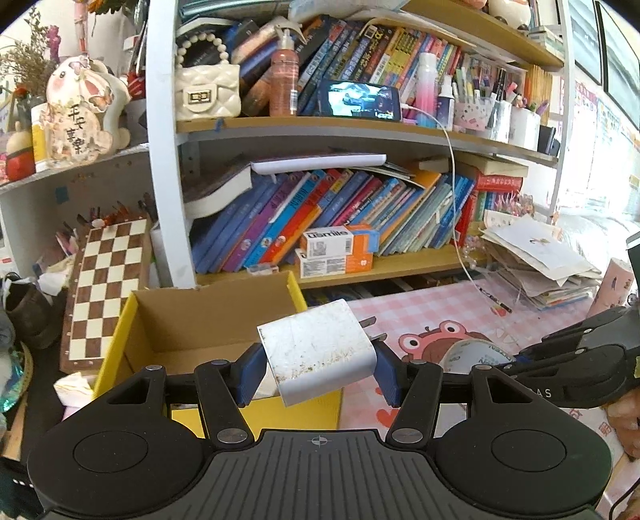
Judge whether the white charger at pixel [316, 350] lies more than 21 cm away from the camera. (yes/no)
No
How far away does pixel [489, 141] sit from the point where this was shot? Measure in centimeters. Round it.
50 cm
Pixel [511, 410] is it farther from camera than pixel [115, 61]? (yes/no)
No
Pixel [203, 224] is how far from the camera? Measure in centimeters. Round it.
52 cm
